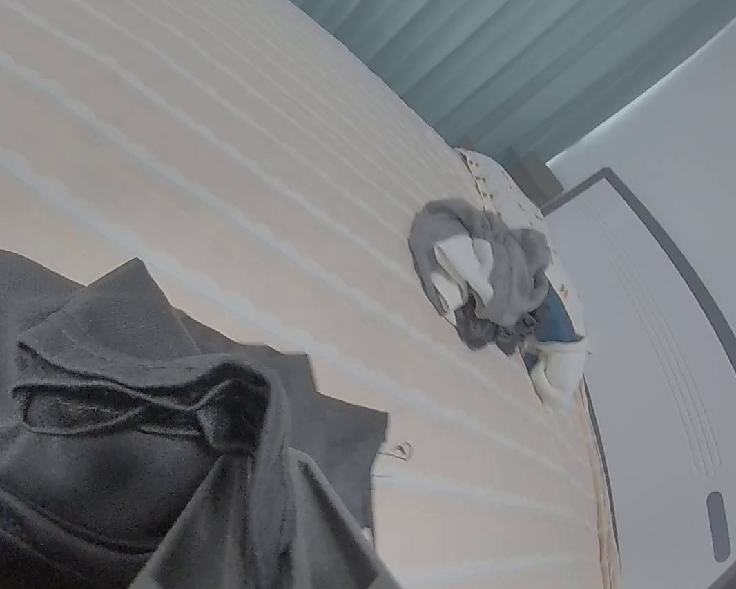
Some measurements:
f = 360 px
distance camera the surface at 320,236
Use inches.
roughly 14 inches

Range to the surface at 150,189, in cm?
roughly 21 centimetres

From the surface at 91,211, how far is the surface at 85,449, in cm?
roughly 14 centimetres

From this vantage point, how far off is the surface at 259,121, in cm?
roughly 37 centimetres

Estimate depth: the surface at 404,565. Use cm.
roughly 24 centimetres

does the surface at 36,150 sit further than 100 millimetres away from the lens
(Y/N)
Y

